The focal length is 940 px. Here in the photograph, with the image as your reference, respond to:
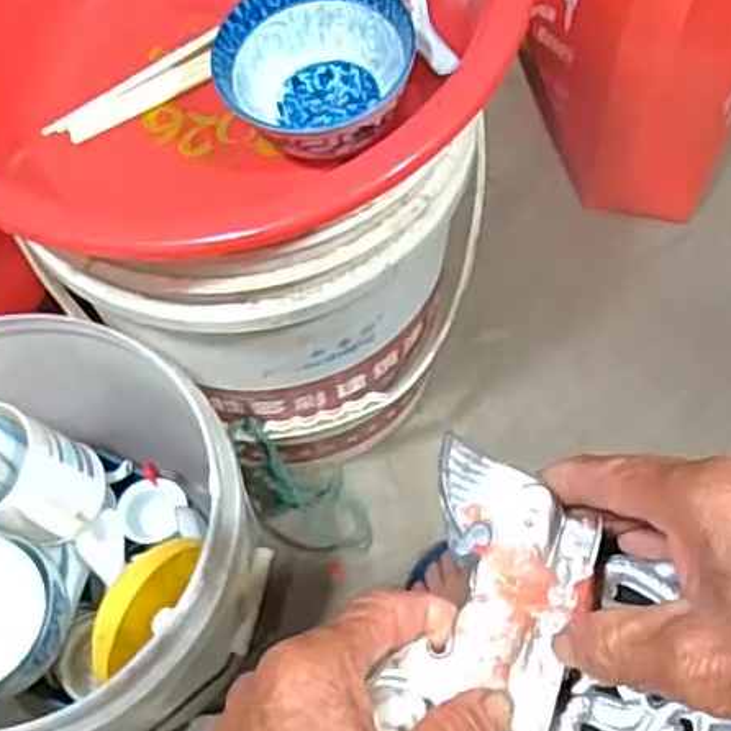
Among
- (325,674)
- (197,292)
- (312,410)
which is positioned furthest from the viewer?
(312,410)

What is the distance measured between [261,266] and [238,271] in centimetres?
1.3

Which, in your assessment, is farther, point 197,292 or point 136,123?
point 136,123

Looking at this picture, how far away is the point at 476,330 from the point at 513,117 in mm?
247

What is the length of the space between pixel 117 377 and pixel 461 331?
337 millimetres

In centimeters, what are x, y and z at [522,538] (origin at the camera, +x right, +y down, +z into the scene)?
(5.2, 5.7, 30.4)

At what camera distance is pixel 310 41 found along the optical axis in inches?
22.48

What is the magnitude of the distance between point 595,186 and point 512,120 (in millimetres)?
122

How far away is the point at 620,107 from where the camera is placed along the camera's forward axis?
0.86 metres

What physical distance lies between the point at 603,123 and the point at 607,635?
70.0 centimetres

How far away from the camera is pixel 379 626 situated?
0.27 metres

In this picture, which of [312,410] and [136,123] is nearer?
[136,123]

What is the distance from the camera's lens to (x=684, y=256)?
0.90 metres

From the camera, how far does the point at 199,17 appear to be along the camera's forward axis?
2.143 feet

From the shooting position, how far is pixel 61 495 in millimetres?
652

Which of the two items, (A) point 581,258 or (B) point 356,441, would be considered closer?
(B) point 356,441

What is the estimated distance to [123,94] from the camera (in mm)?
582

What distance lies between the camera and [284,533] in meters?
0.78

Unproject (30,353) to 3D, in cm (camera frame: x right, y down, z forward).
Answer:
(-22.7, -0.8, 64.2)

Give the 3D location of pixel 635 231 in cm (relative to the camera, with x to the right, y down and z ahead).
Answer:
(26.6, -13.1, 92.2)

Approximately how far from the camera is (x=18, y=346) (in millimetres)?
636

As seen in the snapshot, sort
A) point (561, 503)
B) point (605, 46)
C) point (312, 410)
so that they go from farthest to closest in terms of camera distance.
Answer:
point (605, 46)
point (312, 410)
point (561, 503)

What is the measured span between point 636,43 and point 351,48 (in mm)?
367
